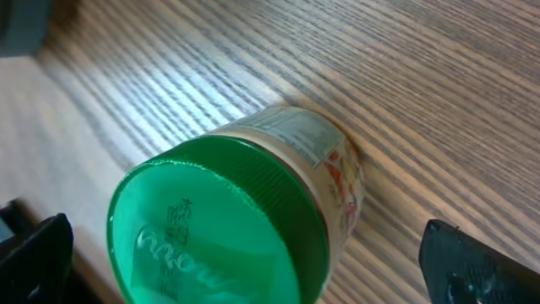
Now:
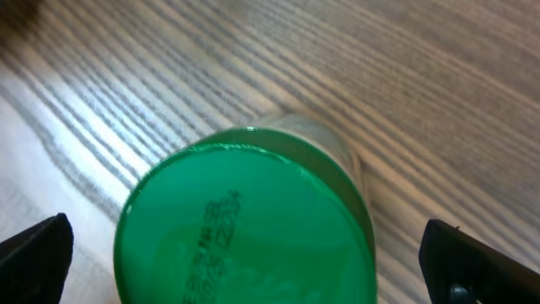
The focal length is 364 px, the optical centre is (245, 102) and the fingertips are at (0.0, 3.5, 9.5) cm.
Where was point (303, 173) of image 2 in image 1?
[234, 189]
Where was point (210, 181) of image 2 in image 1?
[168, 189]
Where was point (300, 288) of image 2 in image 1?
[241, 285]
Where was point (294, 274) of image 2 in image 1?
[237, 273]
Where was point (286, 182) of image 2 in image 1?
[224, 196]
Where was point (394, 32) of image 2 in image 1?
[395, 21]
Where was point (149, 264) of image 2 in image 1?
[130, 250]
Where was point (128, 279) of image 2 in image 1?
[118, 260]
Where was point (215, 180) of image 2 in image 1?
[172, 188]
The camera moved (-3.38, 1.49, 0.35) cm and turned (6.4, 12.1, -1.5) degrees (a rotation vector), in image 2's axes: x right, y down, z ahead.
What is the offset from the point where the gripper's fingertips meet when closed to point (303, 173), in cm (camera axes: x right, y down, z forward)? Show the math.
In image 1: (234, 189)
Lens distortion: small
Corrected for the turn = (234, 189) rotated by (-6.4, -12.1, 1.5) degrees = (151, 236)
Disparity in x = 151 - 303 = -152 px
Pixels from centre = 151 - 245 = -94 px
Depth = (focal length · move right - pixels from centre · move ahead) / disparity = (364 · (-3.38) - (-94) · 0.35) / (-152) = (-1230.32 - (-32.9)) / (-152) = -1197.42 / (-152) = 7.9 cm
Right of the camera = (x - centre x) · depth / focal length = (303 - 245) · 7.9 / 364 = 1.3 cm
Down from the camera = (y - centre y) · depth / focal length = (173 - 102) · 7.9 / 364 = 1.5 cm
Offset = (right, down, depth) - fingertips = (1.3, 1.5, 7.9) - (0.0, 3.5, 9.5) = (1.3, -2.0, -1.6) cm
Between the fingers? no
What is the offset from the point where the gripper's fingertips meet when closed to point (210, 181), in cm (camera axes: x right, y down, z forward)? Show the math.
In image 1: (168, 189)
Lens distortion: small
Corrected for the turn = (168, 189) rotated by (-6.4, -12.1, 1.5) degrees = (75, 238)
Disparity in x = 75 - 210 = -135 px
Pixels from centre = 75 - 245 = -170 px
Depth = (focal length · move right - pixels from centre · move ahead) / disparity = (364 · (-3.38) - (-170) · 0.35) / (-135) = (-1230.32 - (-59.5)) / (-135) = -1170.82 / (-135) = 8.7 cm
Right of the camera = (x - centre x) · depth / focal length = (210 - 245) · 8.7 / 364 = -0.8 cm
Down from the camera = (y - centre y) · depth / focal length = (181 - 102) · 8.7 / 364 = 1.9 cm
Offset = (right, down, depth) - fingertips = (-0.8, 1.9, 8.7) - (0.0, 3.5, 9.5) = (-0.8, -1.6, -0.8) cm
Between the fingers? maybe
